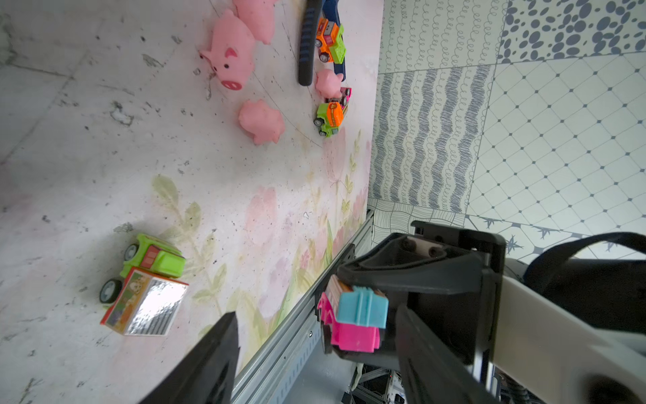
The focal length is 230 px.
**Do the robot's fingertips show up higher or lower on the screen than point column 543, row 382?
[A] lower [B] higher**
[B]

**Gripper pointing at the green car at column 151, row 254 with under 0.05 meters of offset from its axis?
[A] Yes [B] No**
[B]

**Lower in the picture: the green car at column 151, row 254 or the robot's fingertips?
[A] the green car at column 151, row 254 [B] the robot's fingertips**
[B]

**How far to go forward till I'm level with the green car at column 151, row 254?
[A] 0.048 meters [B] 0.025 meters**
[A]

